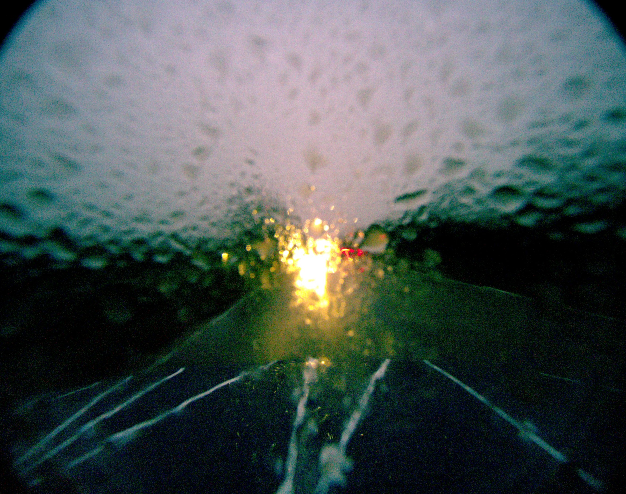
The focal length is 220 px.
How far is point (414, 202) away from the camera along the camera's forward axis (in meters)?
21.8

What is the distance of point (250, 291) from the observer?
8994 millimetres

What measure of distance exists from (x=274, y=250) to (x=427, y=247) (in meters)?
21.7

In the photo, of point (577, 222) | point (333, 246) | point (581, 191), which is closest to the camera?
point (577, 222)

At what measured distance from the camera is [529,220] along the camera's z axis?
10.6m

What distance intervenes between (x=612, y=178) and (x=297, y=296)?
39.5 ft

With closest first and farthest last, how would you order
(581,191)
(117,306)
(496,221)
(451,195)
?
(117,306), (581,191), (496,221), (451,195)

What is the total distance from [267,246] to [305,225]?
15.3 m

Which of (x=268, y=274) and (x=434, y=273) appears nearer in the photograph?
(x=434, y=273)

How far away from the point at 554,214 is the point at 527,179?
2365 millimetres

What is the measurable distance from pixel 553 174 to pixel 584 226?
3341 millimetres

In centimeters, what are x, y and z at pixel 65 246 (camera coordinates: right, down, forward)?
(-578, -6, 512)

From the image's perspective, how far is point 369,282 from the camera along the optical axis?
9.89m

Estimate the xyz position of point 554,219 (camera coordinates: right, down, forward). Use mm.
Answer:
(10347, -1300, 9484)

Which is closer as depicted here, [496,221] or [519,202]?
[519,202]

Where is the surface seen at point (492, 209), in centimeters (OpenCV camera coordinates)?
(1025, -232, 1266)

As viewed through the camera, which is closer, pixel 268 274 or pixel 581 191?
pixel 581 191

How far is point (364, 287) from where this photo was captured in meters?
8.83

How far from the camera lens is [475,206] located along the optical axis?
20.2 meters

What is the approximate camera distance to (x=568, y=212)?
8.73 meters

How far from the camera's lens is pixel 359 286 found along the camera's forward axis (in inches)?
351

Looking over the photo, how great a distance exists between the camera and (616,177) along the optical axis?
809cm

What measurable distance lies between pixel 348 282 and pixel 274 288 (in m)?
3.34
